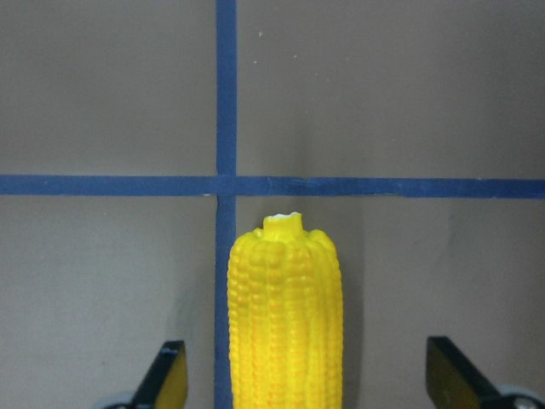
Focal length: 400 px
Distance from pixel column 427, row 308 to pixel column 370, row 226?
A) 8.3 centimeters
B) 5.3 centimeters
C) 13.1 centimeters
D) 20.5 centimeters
B
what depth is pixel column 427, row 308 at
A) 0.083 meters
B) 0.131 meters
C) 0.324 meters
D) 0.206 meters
D
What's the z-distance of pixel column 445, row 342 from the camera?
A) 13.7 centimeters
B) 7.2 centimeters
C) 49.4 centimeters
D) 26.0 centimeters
A
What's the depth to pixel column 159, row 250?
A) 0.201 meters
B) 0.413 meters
A
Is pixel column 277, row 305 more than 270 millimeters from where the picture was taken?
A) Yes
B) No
B
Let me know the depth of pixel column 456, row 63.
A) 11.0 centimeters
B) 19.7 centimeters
B
